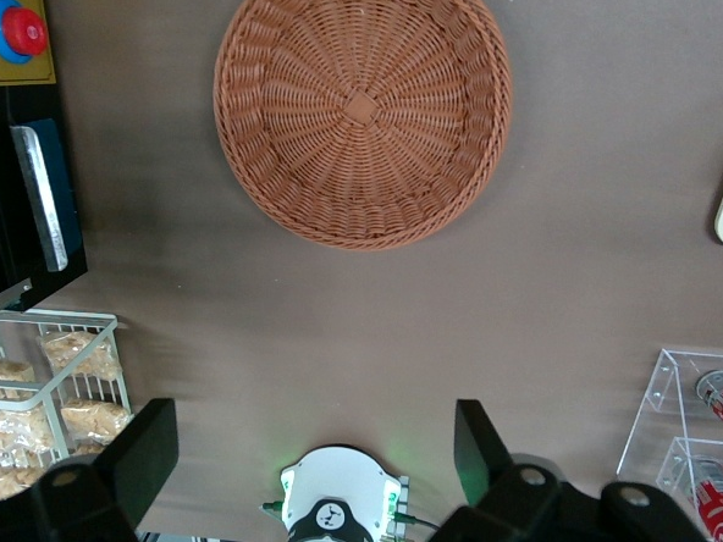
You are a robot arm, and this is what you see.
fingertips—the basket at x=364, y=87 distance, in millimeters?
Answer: 404 millimeters
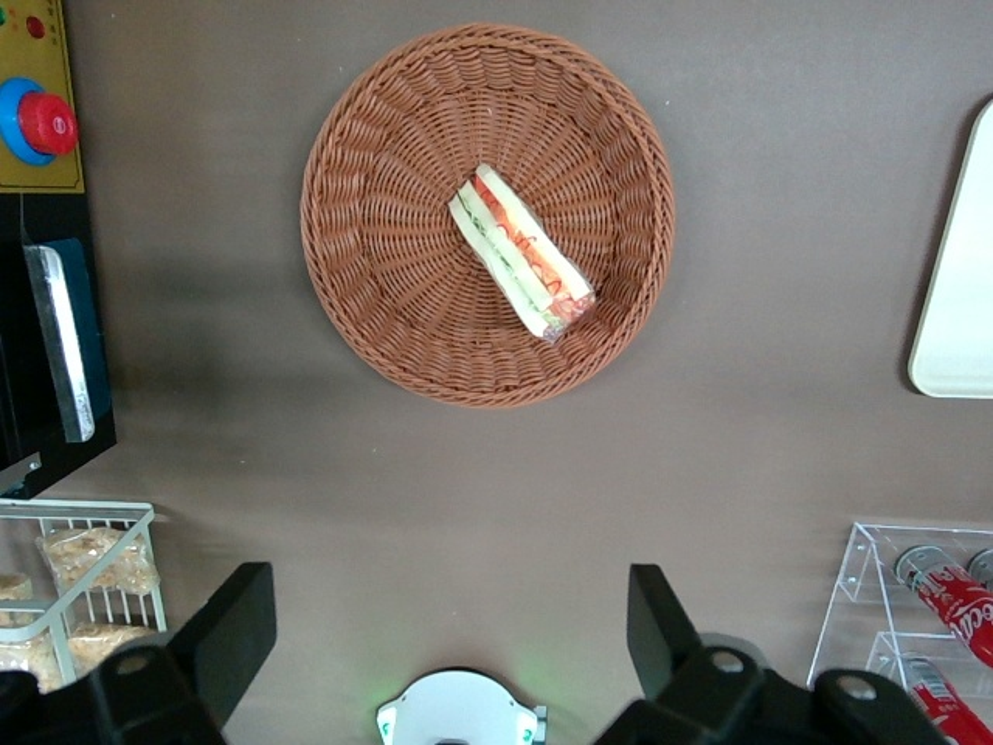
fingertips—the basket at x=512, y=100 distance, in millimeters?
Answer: 424 millimeters
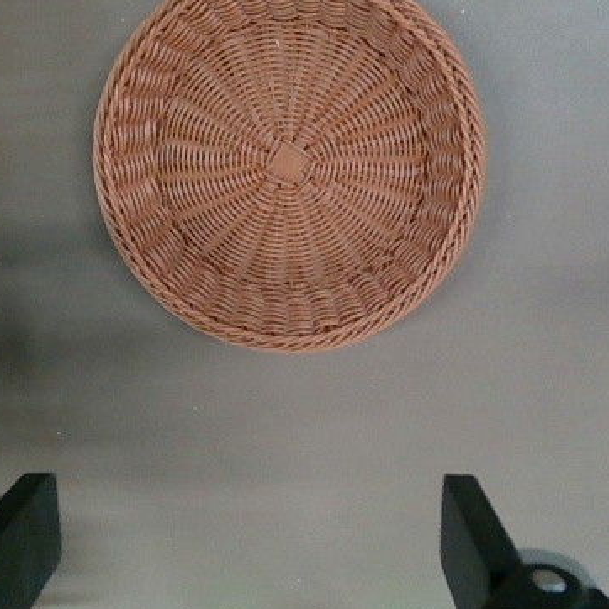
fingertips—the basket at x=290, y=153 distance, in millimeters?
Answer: 396 millimeters
